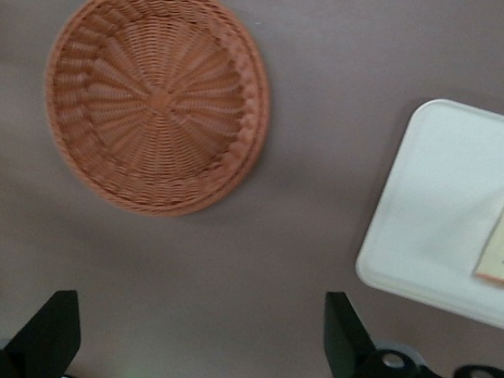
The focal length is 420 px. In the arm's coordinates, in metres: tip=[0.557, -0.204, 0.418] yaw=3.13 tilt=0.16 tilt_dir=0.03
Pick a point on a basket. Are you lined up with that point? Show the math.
Basket: at (159, 98)
Where the gripper would land: (274, 149)
Gap right in the image ~ -0.153 m
Gap up in the image ~ 0.068 m
Image right, in the arm's axes = (cos(yaw), sin(yaw)) = (cos(3.13), sin(3.13)) = (-1.000, 0.012)
Image up, in the arm's axes = (-sin(yaw), cos(yaw)) = (-0.012, -1.000)
Move = gap right * image right + gap up * image up = -0.153 * (-1.000, 0.012) + 0.068 * (-0.012, -1.000) = (0.152, -0.070) m
New position = tip + move = (0.557, -0.204) + (0.152, -0.070) = (0.709, -0.274) m
Distance to move = sqrt(0.152**2 + (-0.070)**2) = 0.167 m
Lined up (within 0.02 m)? 0.167 >= 0.02, so no
